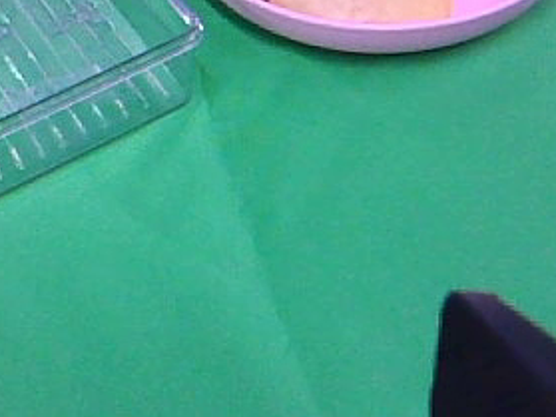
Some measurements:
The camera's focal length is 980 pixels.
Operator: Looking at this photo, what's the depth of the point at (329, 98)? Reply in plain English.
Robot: The range from the camera to the point at (329, 98) is 46.9 centimeters.
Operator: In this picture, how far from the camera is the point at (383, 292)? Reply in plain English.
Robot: The distance between the lens and the point at (383, 292) is 41.1 centimeters.
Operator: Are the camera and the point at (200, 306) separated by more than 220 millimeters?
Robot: yes
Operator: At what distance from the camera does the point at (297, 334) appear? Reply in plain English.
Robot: Looking through the camera, the point at (297, 334) is about 39.9 centimeters away.
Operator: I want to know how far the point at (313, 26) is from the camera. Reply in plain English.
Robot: The point at (313, 26) lies at roughly 46.2 centimeters from the camera.
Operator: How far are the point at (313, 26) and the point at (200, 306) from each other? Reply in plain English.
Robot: Taking depth into account, the point at (313, 26) and the point at (200, 306) are 14.6 centimeters apart.
